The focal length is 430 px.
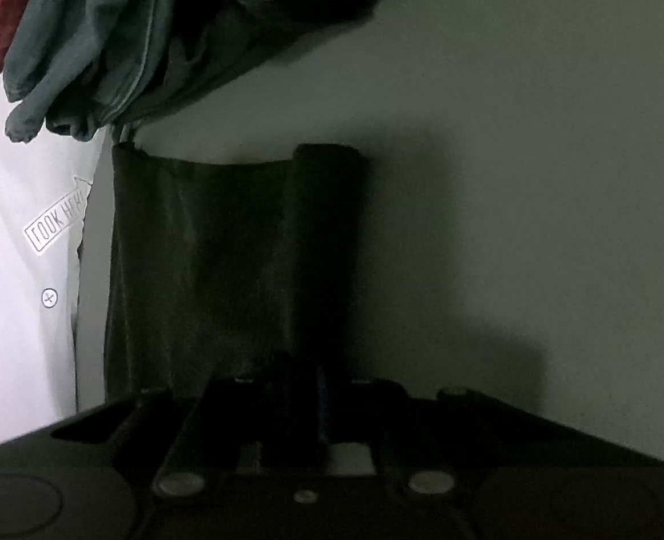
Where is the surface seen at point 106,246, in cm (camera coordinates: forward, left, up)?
(41.7, 24.8, 2.5)

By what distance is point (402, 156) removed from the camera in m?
0.143

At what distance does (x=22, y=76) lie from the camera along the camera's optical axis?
0.187 meters

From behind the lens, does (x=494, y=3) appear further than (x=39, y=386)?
No

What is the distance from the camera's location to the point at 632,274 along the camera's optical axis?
0.088 meters

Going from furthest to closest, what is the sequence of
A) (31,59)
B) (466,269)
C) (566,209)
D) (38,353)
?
(38,353) → (31,59) → (466,269) → (566,209)

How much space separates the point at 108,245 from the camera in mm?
409

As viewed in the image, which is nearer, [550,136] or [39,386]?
[550,136]

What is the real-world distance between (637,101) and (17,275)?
0.641 metres

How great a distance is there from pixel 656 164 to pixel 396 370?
0.344 ft

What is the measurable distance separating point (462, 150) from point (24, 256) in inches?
22.62

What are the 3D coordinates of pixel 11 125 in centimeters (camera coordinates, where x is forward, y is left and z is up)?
(21.9, 22.3, 10.0)

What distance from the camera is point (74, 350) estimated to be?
21.27 inches

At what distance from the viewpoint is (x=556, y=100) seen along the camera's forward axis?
0.334 ft

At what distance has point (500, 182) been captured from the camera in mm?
117

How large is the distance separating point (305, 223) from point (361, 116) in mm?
50

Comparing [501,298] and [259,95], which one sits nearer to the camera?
[501,298]

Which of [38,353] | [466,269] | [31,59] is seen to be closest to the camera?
[466,269]

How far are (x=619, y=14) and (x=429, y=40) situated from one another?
70mm

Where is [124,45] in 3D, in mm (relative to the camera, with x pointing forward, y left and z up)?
(189, 113, 124)

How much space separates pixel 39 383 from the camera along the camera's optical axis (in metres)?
0.509

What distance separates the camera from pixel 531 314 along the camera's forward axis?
11.0 cm

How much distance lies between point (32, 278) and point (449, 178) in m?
0.574
